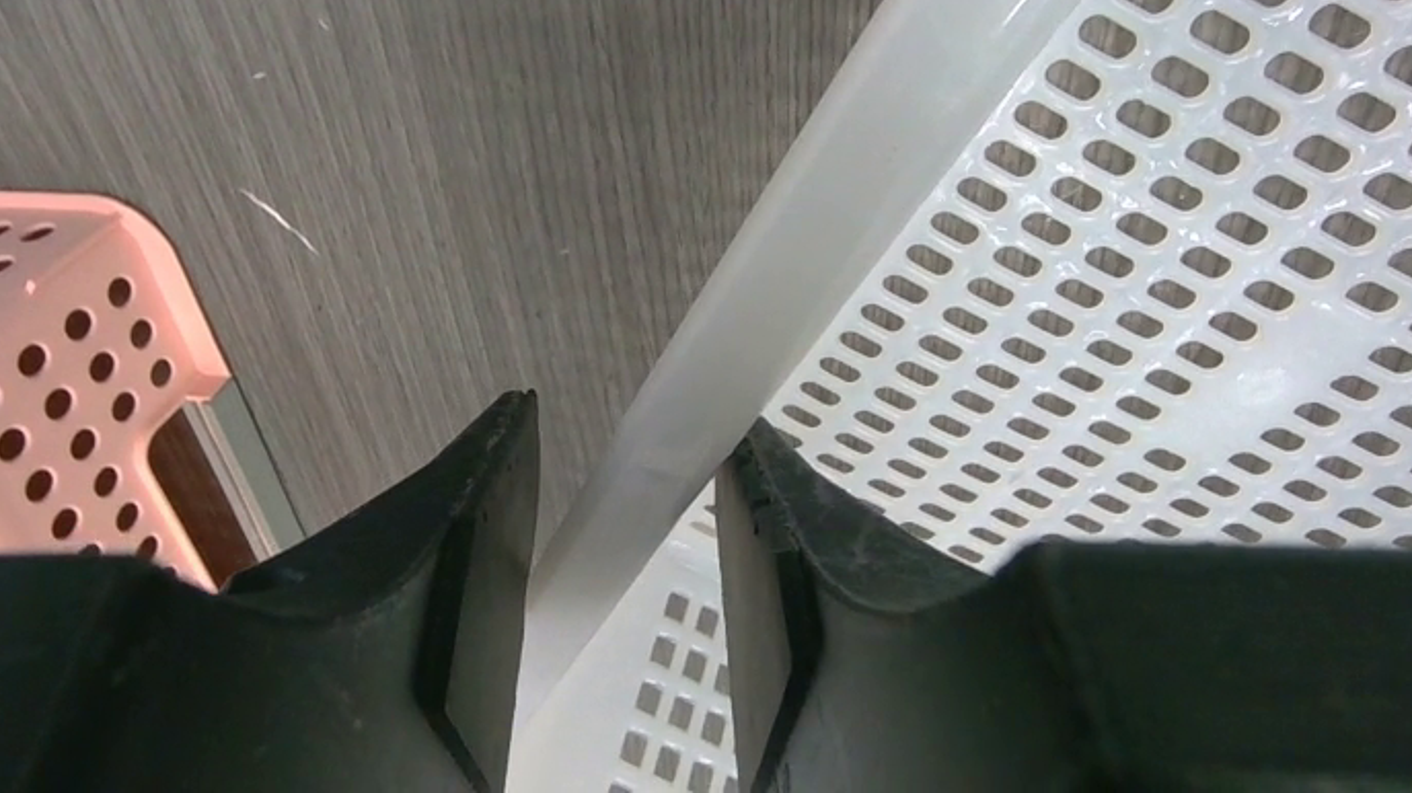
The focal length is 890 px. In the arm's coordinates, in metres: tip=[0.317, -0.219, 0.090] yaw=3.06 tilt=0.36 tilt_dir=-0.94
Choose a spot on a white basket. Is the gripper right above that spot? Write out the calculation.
White basket: pixel (1106, 294)
Going straight down, the gripper lands at: (621, 411)
Error right in the picture ≈ 0.086 m
Error up in the picture ≈ -0.001 m
Picture right, in the arm's axes = (cos(yaw), sin(yaw)) = (cos(3.06), sin(3.06)) = (-0.997, 0.082)
Picture up, in the arm's axes = (-sin(yaw), cos(yaw)) = (-0.082, -0.997)
Move = error right × picture right + error up × picture up = 0.086 × (-0.997, 0.082) + (-0.001) × (-0.082, -0.997) = (-0.086, 0.008) m
Goal = tip + move = (0.317, -0.219) + (-0.086, 0.008) = (0.231, -0.211) m
Distance to move = √((-0.086)² + 0.008²) = 0.086 m
Lined up (within 0.02 m)? 0.086 ≥ 0.02, so no
